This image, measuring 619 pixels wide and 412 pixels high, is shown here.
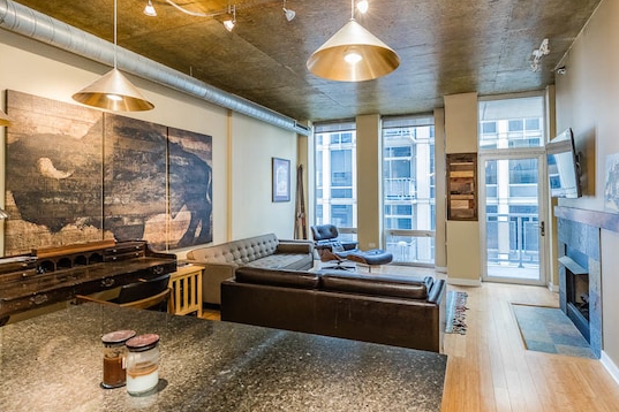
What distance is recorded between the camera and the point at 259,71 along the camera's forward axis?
5.03 m

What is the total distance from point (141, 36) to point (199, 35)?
2.00 feet

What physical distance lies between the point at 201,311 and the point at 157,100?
2682mm

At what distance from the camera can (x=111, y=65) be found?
3759 mm

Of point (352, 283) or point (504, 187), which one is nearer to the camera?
point (352, 283)

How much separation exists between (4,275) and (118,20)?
242 cm

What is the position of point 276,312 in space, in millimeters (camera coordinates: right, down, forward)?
(-308, 971, 3357)

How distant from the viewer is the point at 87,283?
2.87m

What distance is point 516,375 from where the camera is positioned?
3136 millimetres

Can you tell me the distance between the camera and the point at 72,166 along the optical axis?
3.54m

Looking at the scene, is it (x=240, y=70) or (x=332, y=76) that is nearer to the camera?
(x=332, y=76)

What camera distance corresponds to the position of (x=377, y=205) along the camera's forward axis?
7.56 metres

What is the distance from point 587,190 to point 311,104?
14.3 ft

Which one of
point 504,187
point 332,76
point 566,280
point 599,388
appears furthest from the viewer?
point 504,187

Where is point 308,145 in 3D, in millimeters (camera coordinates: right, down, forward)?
(-38, -1338, 8340)

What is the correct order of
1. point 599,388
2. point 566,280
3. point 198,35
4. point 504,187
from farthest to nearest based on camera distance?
point 504,187 → point 566,280 → point 198,35 → point 599,388

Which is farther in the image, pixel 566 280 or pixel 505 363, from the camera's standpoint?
pixel 566 280

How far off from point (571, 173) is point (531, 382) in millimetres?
2126

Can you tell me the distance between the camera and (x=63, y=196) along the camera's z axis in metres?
3.46

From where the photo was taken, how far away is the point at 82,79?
3713 millimetres

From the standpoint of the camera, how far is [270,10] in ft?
11.1

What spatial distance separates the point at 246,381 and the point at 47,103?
3.44m

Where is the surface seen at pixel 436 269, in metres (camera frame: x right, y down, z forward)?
(2.46, 1.25, 7.35)
